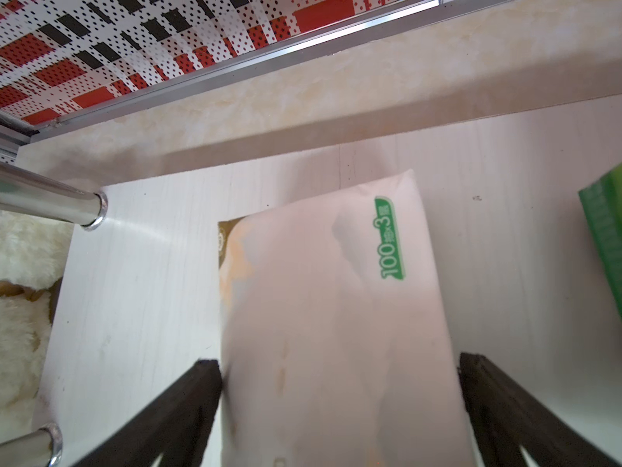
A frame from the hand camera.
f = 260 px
The spot at (256, 425) and the white tissue pack at (325, 303) sit about 0.043 metres from each other.
Comparing the spot at (256, 425) with the spot at (82, 107), the nearer to the camera is the spot at (256, 425).
The range from the camera to the spot at (126, 392) is 0.186 metres.
